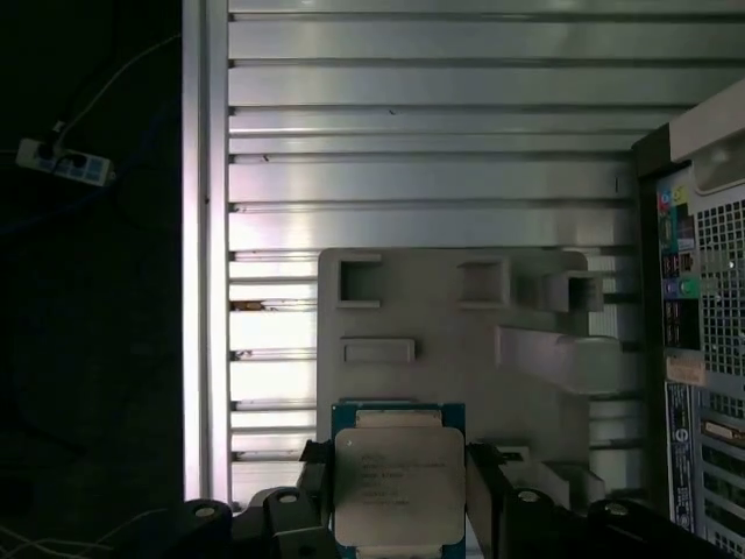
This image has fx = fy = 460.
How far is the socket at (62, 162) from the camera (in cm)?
117.9
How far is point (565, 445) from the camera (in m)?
0.365
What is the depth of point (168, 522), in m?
0.095
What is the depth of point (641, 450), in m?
0.372
